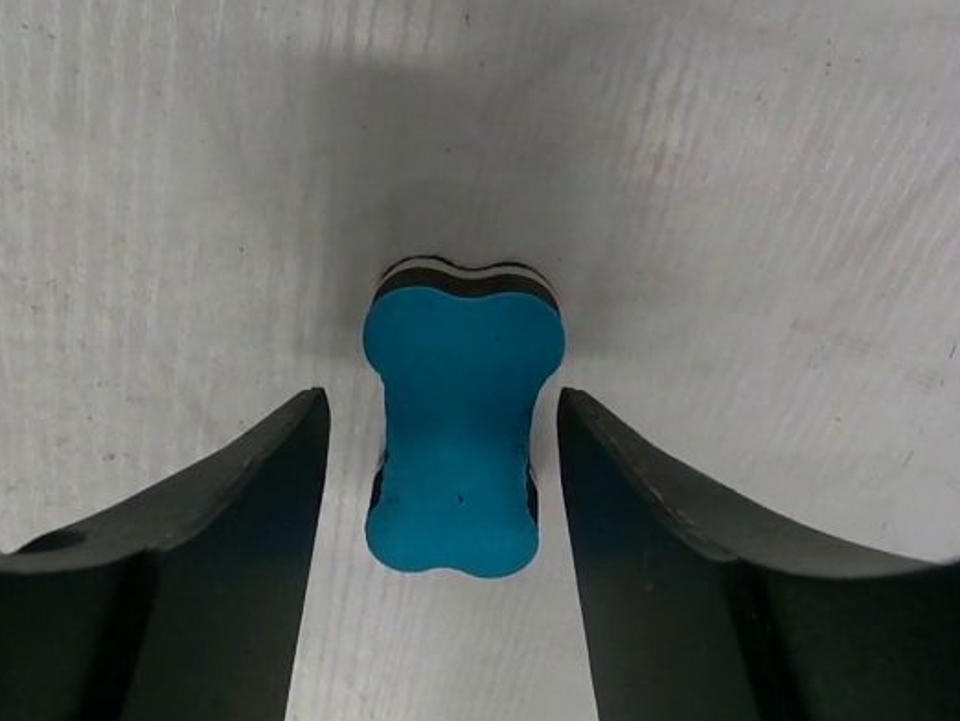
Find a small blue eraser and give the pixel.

[458, 427]

